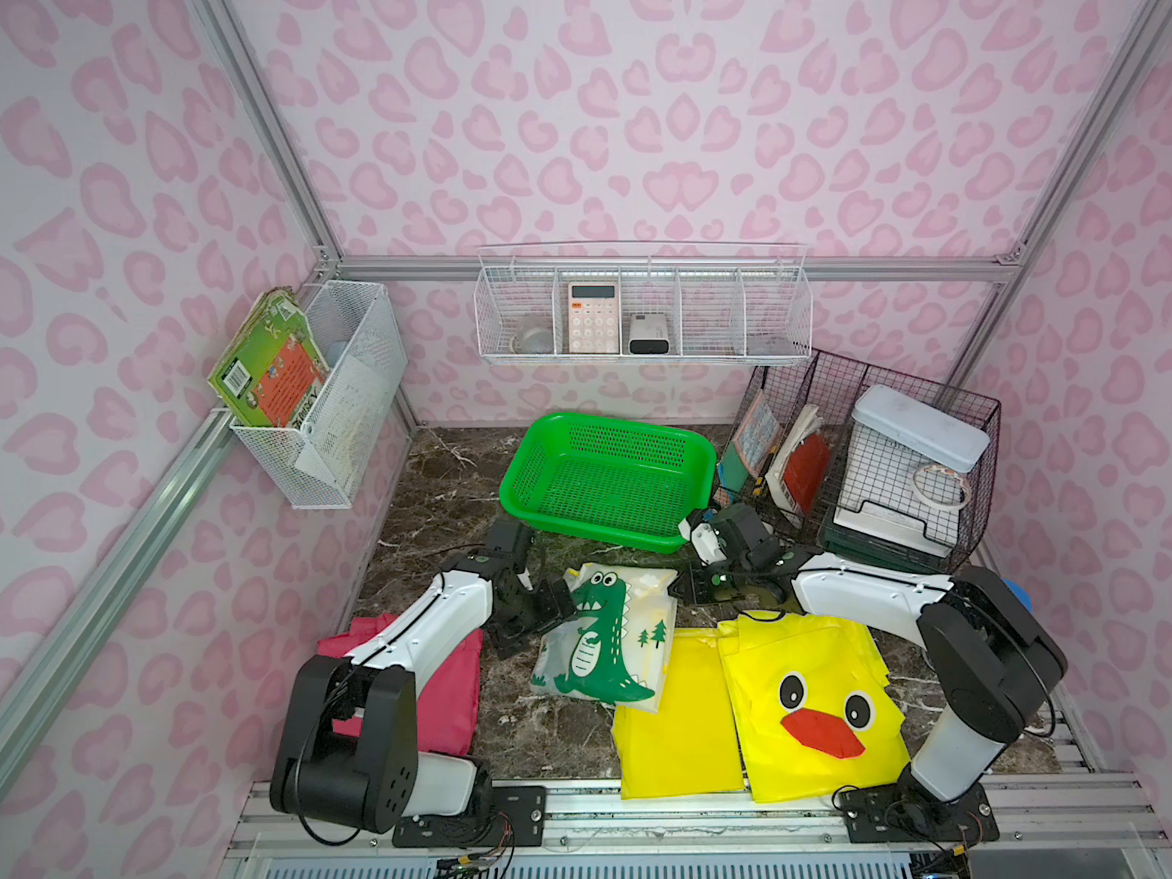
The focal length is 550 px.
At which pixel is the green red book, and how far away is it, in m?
(275, 369), 0.739 m
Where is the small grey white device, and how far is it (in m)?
(648, 335), 0.927 m
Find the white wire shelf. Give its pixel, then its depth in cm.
(566, 302), 95.0 cm
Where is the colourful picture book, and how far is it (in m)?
(757, 436), 1.105 m
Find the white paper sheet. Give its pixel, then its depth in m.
(340, 439), 0.837 m
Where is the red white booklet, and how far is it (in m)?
(796, 479), 1.033 m
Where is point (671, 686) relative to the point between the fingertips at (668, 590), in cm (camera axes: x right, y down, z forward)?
0.2, 13.8, -5.0
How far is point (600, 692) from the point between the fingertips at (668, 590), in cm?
18.8
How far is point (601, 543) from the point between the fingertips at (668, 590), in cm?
19.3
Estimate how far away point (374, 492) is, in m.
1.140
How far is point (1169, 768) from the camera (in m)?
0.731
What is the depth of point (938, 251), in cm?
97.6
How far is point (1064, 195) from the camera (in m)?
0.857
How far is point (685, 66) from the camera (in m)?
0.772
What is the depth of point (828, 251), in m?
0.976
